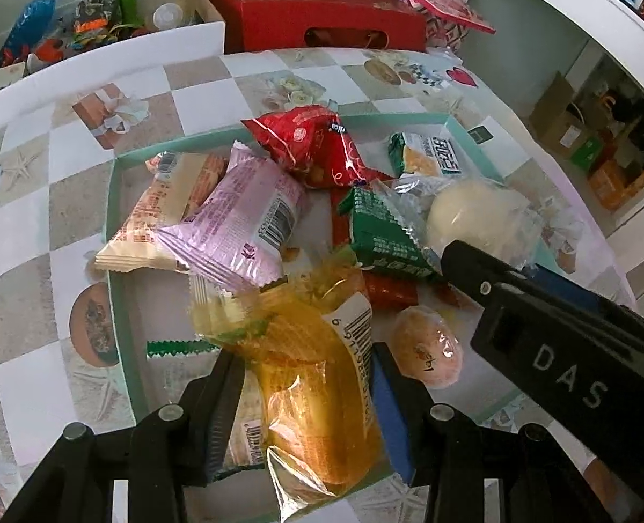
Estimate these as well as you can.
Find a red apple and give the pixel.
not in view
At which pixel can you see a green snack bag, and how far away, in cm?
<385, 236>, 18 cm
How far does the pink snack bag located at <245, 226> lie from the point of view of this shot?
approx. 14 cm
yellow snack bag visible? Yes or no?
yes
Can you tell me whether point <312, 168> or point <482, 75> is closer to the camera?
point <312, 168>
camera to point <344, 67> longer than camera to point <368, 450>? Yes or no?
yes
